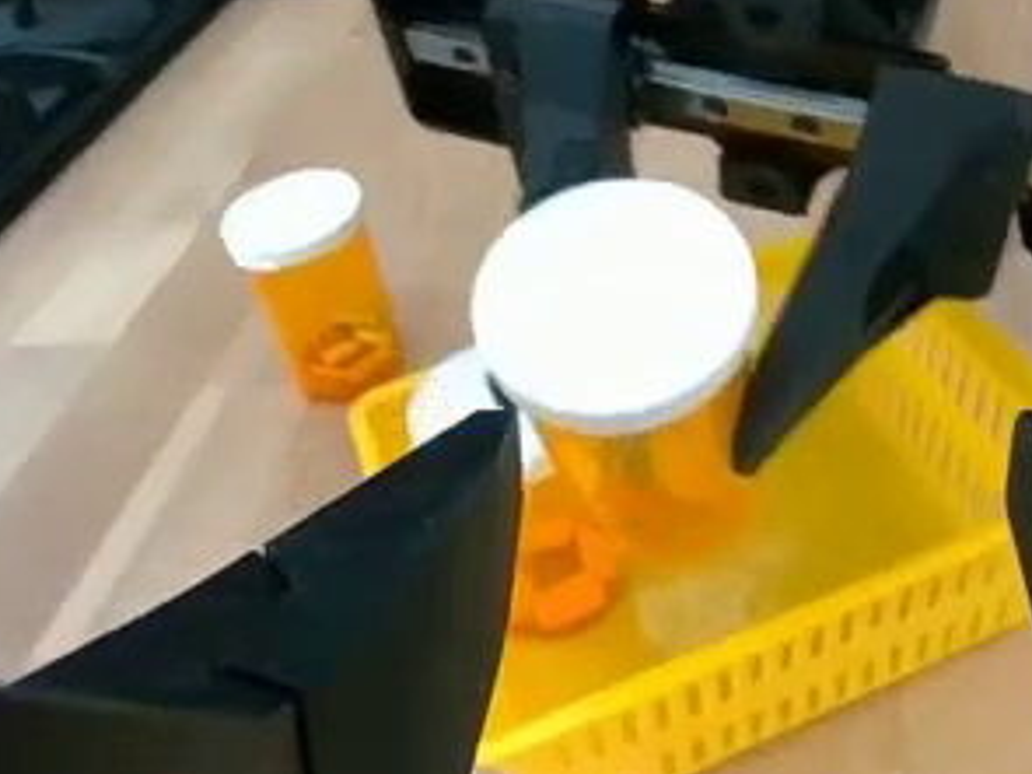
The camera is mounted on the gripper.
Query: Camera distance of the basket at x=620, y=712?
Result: 20.8cm.
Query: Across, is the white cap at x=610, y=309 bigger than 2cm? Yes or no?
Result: Yes.
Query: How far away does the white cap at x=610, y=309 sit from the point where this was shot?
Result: 16.8cm.
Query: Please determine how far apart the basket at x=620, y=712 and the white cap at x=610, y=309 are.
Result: 8.6cm.
